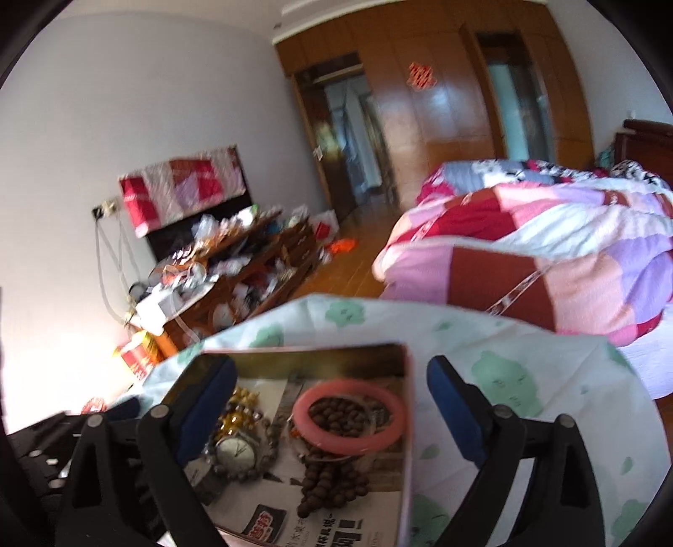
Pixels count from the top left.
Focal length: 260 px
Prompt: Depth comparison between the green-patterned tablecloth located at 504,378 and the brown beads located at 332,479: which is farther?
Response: The green-patterned tablecloth.

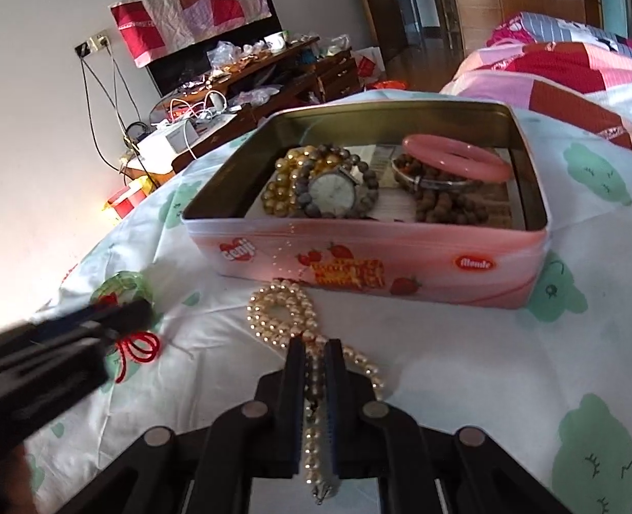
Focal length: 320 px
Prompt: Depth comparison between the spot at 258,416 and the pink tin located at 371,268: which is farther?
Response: The pink tin located at 371,268.

